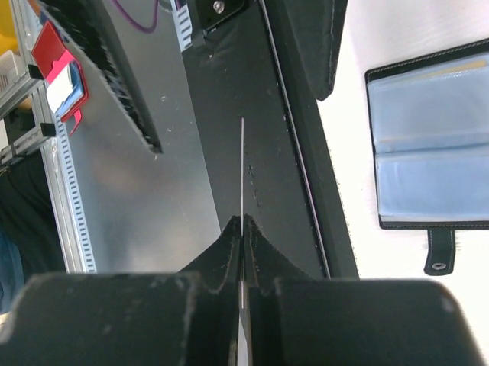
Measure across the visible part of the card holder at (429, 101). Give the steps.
Actual span ≈ 19.4 cm
Opposite edges: (427, 55), (427, 273)
Span in the image = 273 - 55 = 218 px
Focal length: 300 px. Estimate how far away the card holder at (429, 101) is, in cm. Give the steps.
Distance = focal length × actual span / span in the image = 300 × 19.4 / 218 = 26.7 cm
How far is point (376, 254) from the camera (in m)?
0.306
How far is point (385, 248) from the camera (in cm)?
30.0
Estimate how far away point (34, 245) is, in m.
0.769
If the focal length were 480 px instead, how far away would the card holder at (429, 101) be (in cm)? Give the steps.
Distance = focal length × actual span / span in the image = 480 × 19.4 / 218 = 42.7 cm
